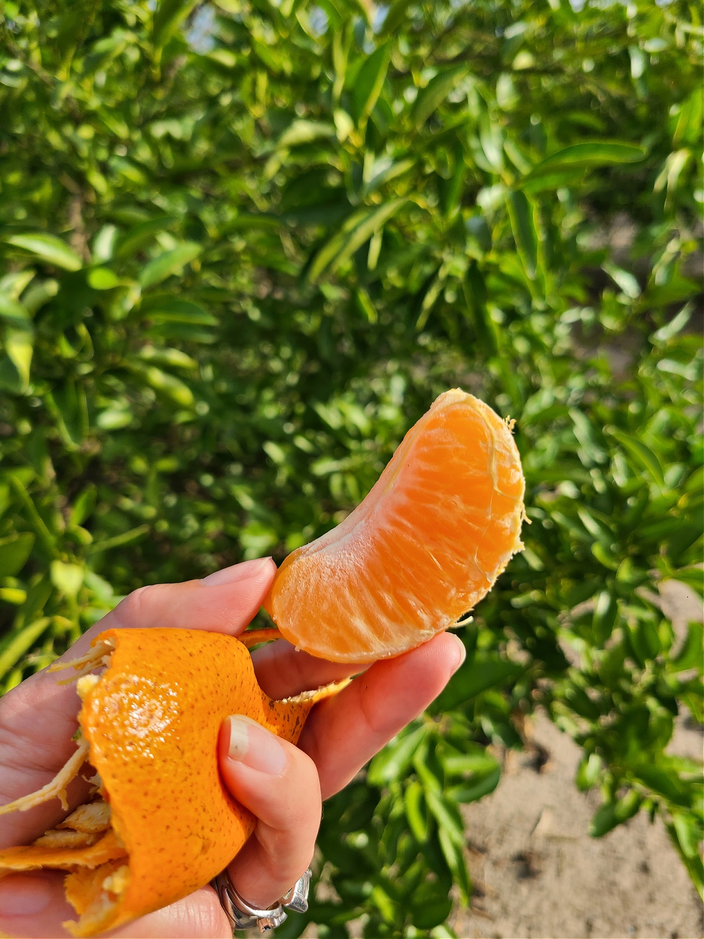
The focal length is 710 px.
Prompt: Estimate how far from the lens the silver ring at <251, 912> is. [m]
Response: 0.152 metres.

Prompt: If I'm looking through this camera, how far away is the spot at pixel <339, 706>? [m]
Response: 0.171 metres.

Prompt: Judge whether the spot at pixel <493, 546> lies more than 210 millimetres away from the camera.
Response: No.

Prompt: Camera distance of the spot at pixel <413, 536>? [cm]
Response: 14.7 centimetres.

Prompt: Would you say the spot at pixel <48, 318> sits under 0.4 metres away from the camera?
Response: Yes.

